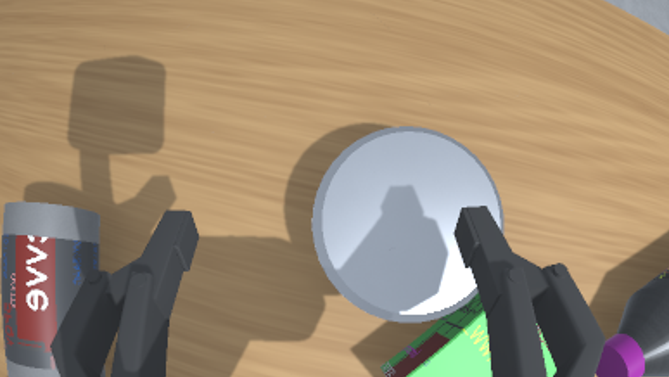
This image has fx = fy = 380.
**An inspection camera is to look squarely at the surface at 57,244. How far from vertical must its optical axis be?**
approximately 49°

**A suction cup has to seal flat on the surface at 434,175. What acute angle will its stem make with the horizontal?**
approximately 90°

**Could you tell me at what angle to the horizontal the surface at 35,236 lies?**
approximately 24°

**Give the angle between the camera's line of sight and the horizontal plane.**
approximately 78°

